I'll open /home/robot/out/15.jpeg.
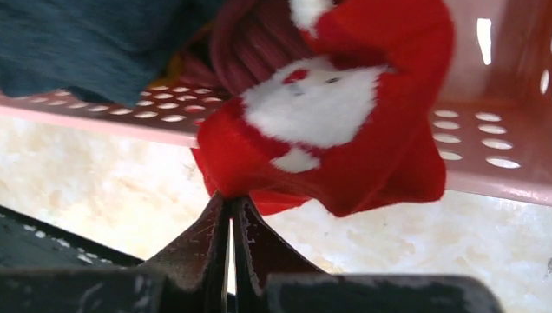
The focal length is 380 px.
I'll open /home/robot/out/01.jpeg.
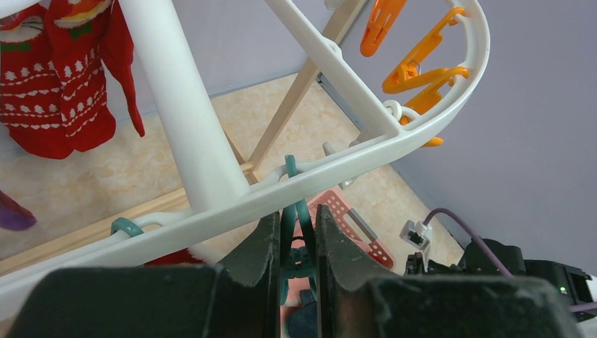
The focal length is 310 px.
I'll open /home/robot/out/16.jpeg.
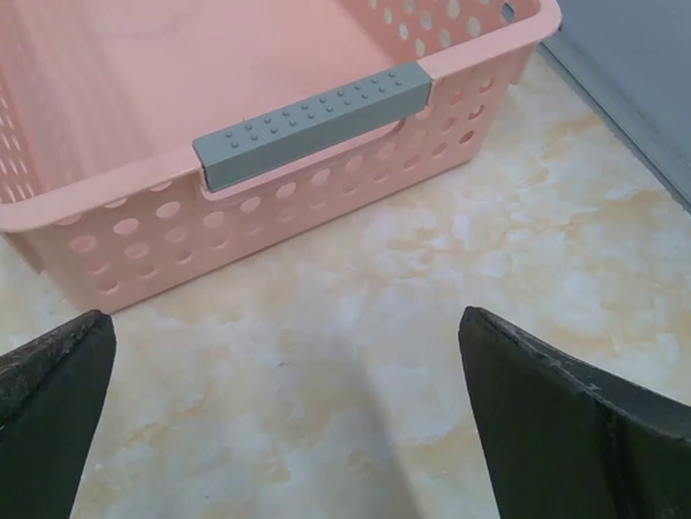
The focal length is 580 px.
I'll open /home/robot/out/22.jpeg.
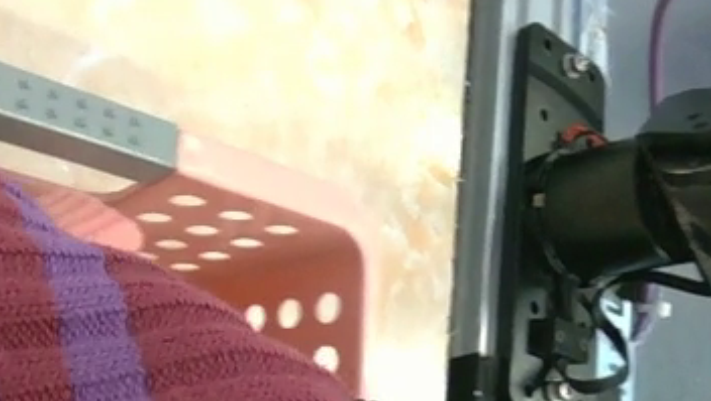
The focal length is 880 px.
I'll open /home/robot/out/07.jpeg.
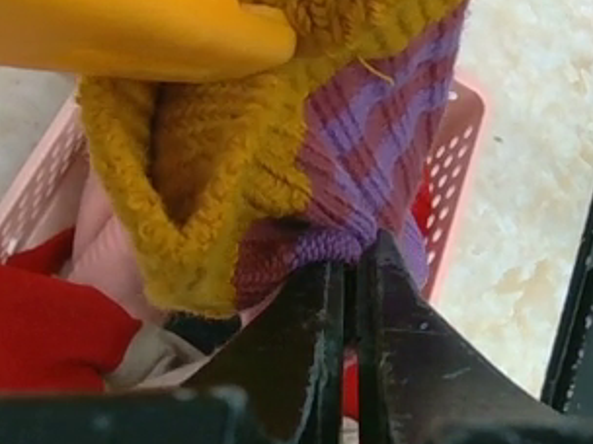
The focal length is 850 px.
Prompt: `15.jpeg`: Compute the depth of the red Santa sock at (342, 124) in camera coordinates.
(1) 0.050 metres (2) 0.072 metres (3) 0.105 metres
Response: (3) 0.105 metres

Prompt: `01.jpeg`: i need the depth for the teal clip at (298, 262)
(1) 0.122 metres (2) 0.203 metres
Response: (1) 0.122 metres

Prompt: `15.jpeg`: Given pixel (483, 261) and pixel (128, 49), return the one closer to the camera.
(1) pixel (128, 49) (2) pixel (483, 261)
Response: (1) pixel (128, 49)

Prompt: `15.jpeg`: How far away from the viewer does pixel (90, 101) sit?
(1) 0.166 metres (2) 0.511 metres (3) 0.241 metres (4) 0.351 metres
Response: (1) 0.166 metres

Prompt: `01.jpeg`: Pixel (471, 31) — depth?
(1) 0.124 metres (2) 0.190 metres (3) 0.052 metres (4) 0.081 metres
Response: (2) 0.190 metres

